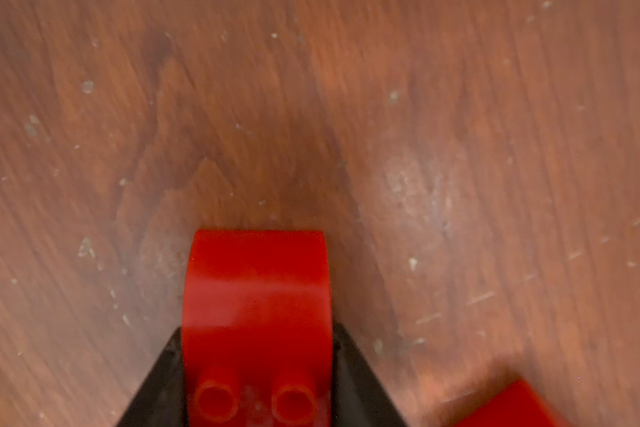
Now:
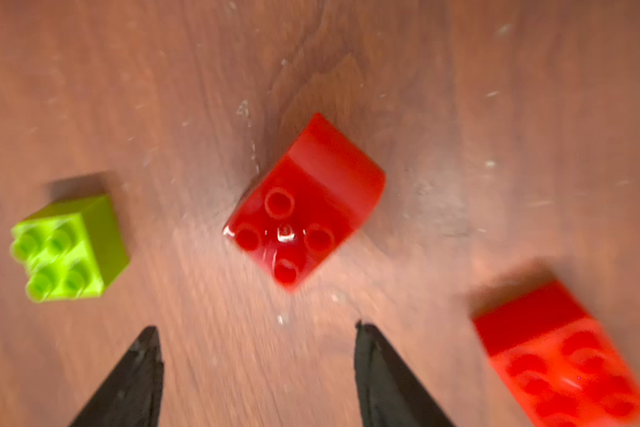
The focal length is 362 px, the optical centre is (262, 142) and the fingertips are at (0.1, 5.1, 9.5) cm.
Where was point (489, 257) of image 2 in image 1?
[437, 369]
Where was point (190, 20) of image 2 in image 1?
out of view
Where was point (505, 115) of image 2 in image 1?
[418, 201]
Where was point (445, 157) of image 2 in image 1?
[358, 264]
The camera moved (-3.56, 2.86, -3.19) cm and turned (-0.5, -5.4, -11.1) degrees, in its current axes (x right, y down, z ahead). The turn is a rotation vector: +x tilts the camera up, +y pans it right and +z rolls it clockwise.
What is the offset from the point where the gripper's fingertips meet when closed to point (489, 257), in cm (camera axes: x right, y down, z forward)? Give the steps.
Same point in image 1: (437, 369)
Lens distortion: small
Without the rotation = (437, 369) rotated by (0.5, 5.4, 11.1) degrees = (430, 409)
Disparity in y = 409 - 257 = 152 px
Pixels from centre = 409 - 142 = 267 px
Depth = (focal length * move down - pixels from centre * move ahead) / disparity = (362 * 2.86 - 267 * (-3.19)) / 152 = (1035.32 - (-851.73)) / 152 = 1887.05 / 152 = 12.4 cm
Right of the camera ~ 7.8 cm
Down from the camera ~ 3.7 cm
Offset = (right, down, depth) - fingertips = (7.8, 3.7, 12.4) - (0.1, 5.1, 9.5) = (7.7, -1.4, 2.9) cm
Between the fingers? no
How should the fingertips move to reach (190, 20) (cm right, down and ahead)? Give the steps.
Same point in image 1: out of view, so can't triangulate
Depth by eye ~ 13.0 cm
Right of the camera ~ -2.6 cm
Down from the camera ~ -4.1 cm
Offset = (right, down, depth) - fingertips = (-2.6, -4.1, 13.0) - (0.1, 5.1, 9.5) = (-2.7, -9.2, 3.5) cm
Between the fingers? no
